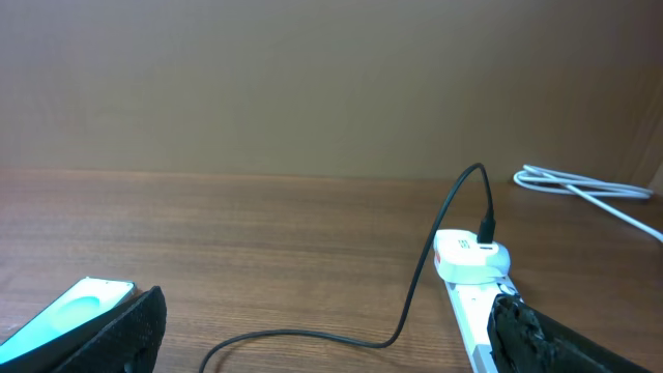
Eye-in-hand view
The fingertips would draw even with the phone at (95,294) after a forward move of 19.3 cm.
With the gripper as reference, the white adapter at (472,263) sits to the right.
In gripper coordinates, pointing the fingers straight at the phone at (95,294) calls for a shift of 24.2 cm left and 17.5 cm down.
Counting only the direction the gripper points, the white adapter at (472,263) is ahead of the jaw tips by 19.7 cm.
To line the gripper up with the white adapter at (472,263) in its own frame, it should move 14.1 cm right and 13.6 cm down.
